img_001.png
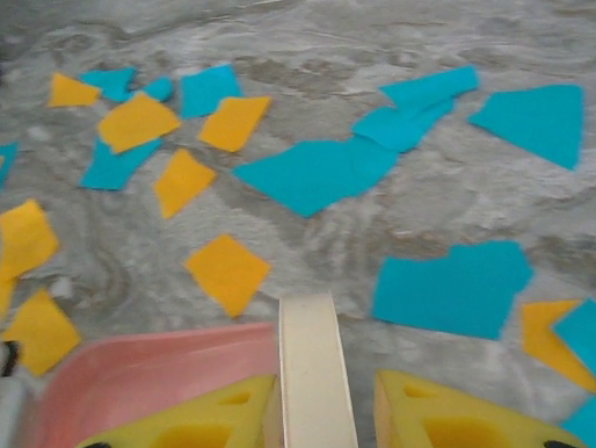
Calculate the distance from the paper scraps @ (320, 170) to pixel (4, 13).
499 mm
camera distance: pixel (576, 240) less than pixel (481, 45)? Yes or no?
yes
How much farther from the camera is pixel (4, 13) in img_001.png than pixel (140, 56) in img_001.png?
113 mm
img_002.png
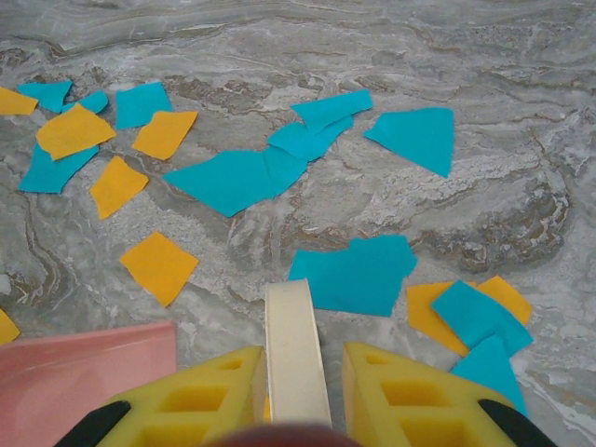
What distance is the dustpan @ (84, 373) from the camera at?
250 mm
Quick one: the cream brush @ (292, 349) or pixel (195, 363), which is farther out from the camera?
pixel (195, 363)
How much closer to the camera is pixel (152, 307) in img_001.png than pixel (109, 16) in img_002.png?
123 mm
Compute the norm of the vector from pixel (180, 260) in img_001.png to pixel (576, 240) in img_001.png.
261 mm
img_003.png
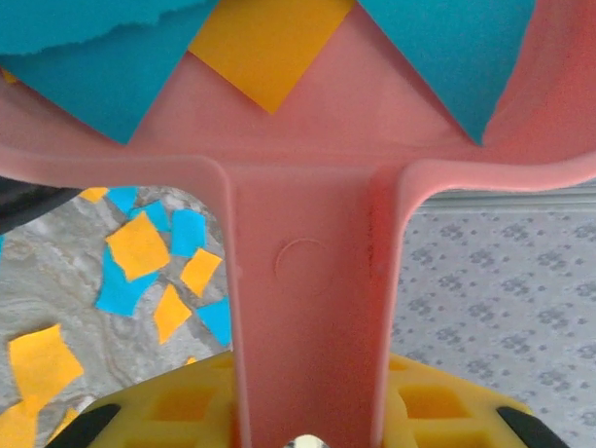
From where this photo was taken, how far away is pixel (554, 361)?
715 mm
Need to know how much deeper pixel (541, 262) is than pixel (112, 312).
391 mm
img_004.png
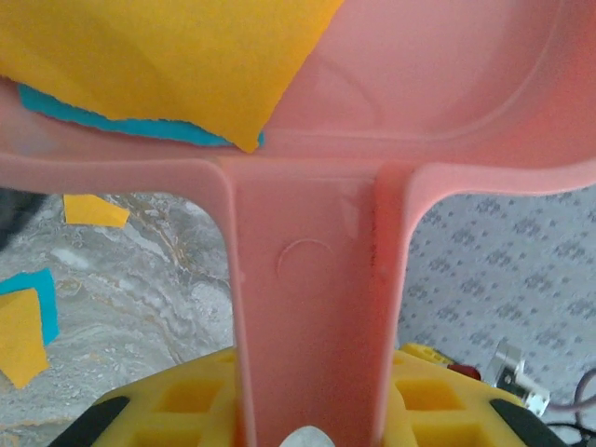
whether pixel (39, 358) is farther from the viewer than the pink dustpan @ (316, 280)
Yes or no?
yes
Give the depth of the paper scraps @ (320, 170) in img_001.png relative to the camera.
335 mm
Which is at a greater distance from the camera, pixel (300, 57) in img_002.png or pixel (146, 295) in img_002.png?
pixel (300, 57) in img_002.png
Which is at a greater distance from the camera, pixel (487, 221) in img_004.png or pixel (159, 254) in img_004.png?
pixel (487, 221) in img_004.png
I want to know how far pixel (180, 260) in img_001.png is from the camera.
330 mm
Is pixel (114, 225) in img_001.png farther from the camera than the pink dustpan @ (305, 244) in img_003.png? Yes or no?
yes
